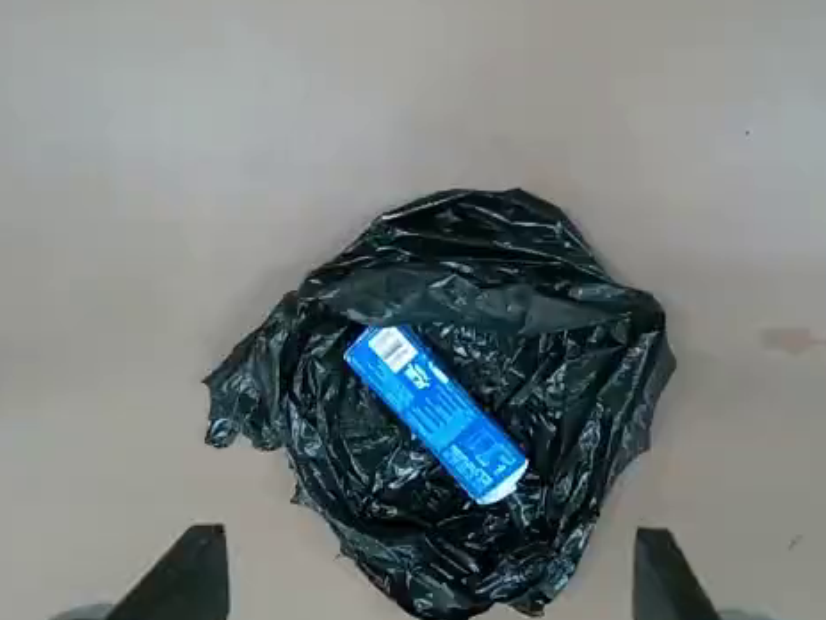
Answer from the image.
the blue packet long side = 0.190 metres
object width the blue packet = 0.059 metres
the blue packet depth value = 0.583 metres
